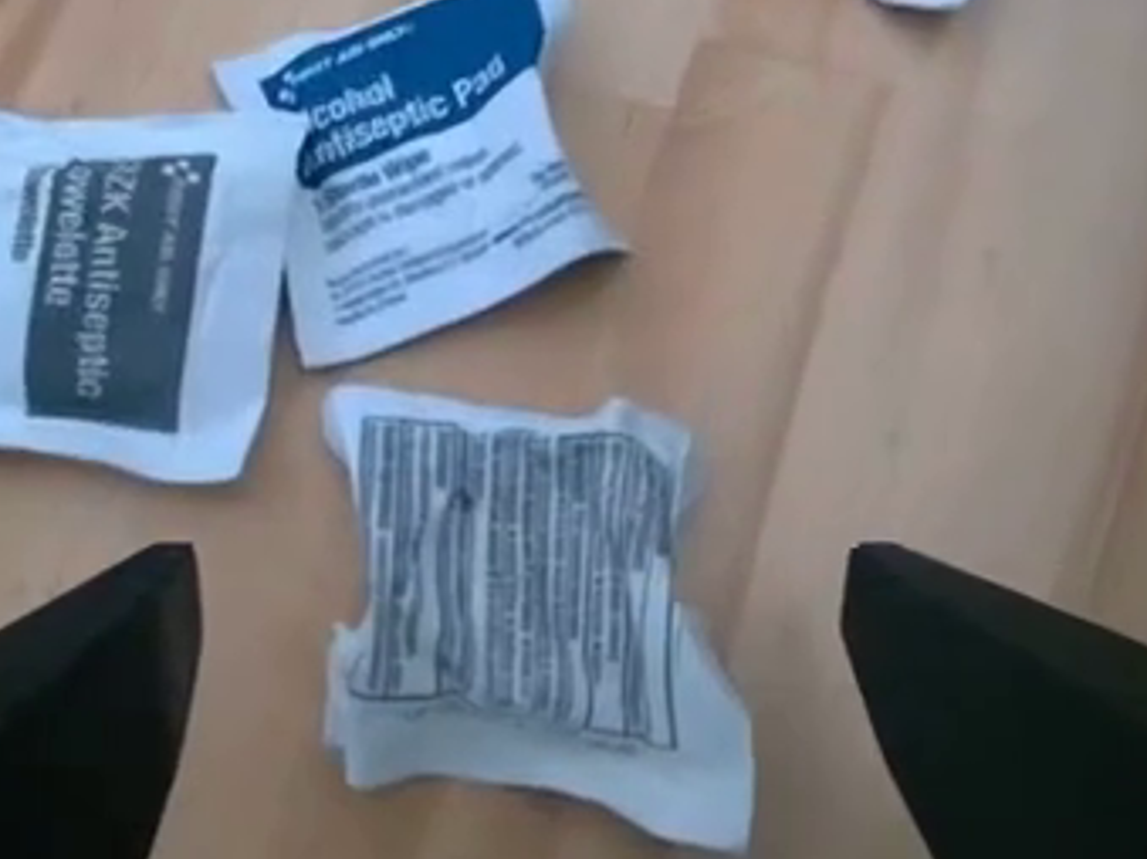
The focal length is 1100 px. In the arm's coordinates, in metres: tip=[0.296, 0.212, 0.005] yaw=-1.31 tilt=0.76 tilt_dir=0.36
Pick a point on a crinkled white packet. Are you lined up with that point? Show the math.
Crinkled white packet: at (512, 603)
Spot straight below the gripper: (538, 622)
Gap right in the image ≈ -0.002 m
Gap up in the image ≈ 0.003 m
Image right, in the arm's axes = (cos(yaw), sin(yaw)) = (cos(-1.31), sin(-1.31)) = (0.258, -0.966)
Image up, in the arm's axes = (-sin(yaw), cos(yaw)) = (0.966, 0.258)
Move = gap right × image right + gap up × image up = -0.002 × (0.258, -0.966) + 0.003 × (0.966, 0.258) = (0.002, 0.003) m
New position = tip + move = (0.296, 0.212) + (0.002, 0.003) = (0.298, 0.215) m
Distance to move = √(0.002² + 0.003²) = 0.004 m
Lined up (within 0.02 m)? 0.004 < 0.02, so yes
